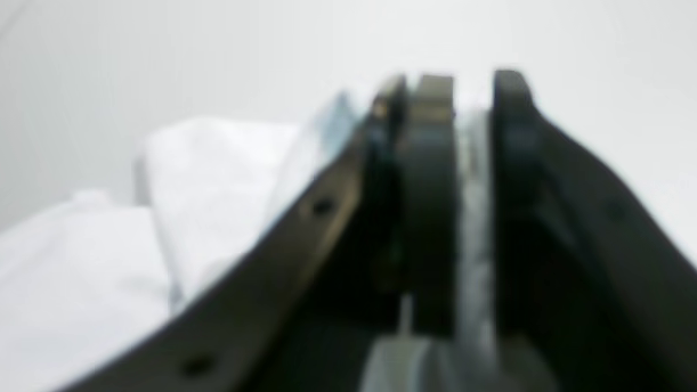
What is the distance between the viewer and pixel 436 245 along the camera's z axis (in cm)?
9.7

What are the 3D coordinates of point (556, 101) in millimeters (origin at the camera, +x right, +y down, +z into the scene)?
(106, -48, 304)

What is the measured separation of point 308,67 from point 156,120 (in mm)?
77

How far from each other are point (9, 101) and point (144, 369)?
31.5cm

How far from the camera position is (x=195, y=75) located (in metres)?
0.331

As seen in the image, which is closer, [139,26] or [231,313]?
[231,313]

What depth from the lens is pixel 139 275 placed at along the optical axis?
0.903ft

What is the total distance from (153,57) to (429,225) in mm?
277

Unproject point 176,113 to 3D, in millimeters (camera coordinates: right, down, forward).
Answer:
(-81, -41, 323)

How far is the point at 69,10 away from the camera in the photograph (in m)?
0.356

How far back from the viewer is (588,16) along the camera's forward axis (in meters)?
0.323

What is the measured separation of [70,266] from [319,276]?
23.5cm

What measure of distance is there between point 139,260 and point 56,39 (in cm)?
14.3

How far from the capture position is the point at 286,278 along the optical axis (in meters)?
0.073

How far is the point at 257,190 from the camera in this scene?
282 millimetres

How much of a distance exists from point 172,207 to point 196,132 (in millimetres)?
40

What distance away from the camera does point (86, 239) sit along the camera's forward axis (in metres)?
0.288

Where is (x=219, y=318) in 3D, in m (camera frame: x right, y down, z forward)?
(-0.012, 0.012, 0.068)

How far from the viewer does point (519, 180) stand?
87 mm

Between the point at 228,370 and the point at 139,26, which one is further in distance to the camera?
the point at 139,26
